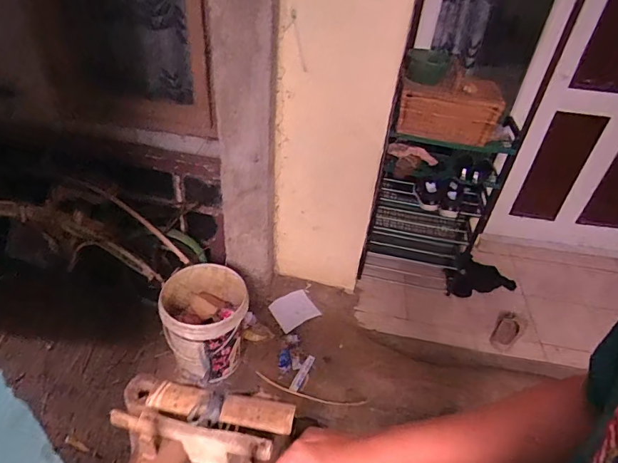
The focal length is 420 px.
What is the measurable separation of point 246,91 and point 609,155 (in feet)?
6.573

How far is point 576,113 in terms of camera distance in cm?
201.9

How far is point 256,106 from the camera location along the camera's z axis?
1308mm

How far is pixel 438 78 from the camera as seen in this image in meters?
1.679

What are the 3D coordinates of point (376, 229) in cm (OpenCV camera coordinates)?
(33.4, -1.2, 208.4)

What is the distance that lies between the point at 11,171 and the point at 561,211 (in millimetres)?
2767

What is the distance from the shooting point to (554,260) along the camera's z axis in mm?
2449

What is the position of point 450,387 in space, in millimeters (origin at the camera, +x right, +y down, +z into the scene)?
(573, 637, 1723)

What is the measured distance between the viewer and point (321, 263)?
79.12 inches

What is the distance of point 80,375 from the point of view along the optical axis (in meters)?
1.594

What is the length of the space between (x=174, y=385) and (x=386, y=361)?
4.251 ft

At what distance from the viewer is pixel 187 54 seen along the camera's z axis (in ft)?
5.024

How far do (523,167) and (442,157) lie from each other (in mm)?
536

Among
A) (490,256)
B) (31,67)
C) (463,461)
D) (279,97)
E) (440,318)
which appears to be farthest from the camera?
(490,256)

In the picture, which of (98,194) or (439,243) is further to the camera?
(439,243)

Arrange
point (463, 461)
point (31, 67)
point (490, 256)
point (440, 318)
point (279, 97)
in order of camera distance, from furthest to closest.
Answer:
point (490, 256), point (440, 318), point (31, 67), point (279, 97), point (463, 461)

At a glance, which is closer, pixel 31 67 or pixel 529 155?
pixel 31 67

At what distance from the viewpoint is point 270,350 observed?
5.671 feet

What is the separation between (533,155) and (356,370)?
4.628 feet

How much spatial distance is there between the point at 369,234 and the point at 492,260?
80.5cm

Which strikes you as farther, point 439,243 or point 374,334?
point 439,243

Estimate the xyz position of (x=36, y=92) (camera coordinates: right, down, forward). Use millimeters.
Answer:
(-1136, -578, 1709)

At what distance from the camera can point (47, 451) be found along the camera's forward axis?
2.336 ft
